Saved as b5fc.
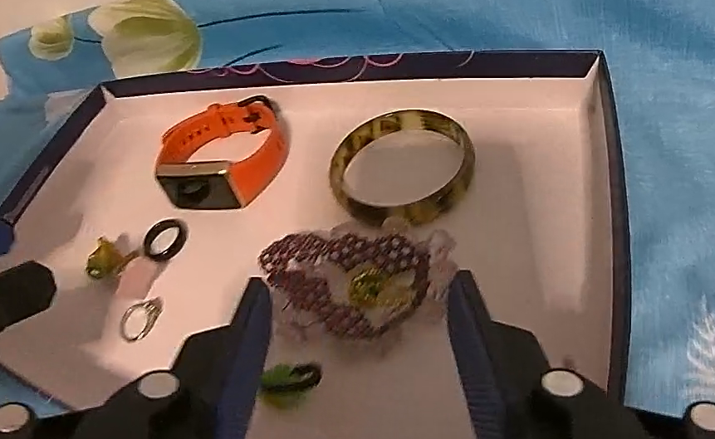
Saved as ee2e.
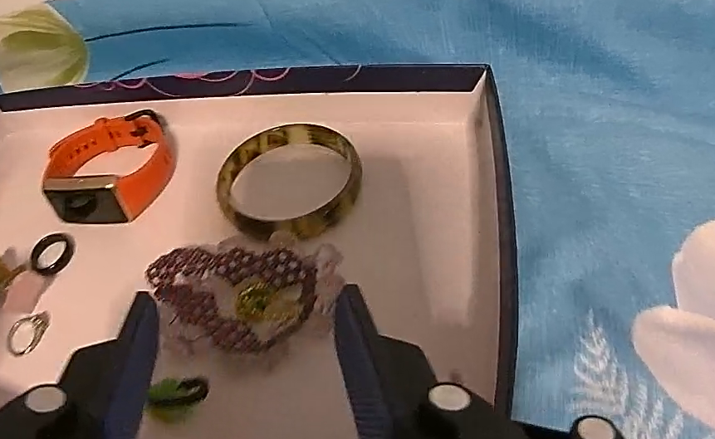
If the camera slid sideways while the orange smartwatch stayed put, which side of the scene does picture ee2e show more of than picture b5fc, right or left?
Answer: right
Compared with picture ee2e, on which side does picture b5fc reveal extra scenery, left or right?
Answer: left
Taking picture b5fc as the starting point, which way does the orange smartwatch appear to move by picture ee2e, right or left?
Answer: left
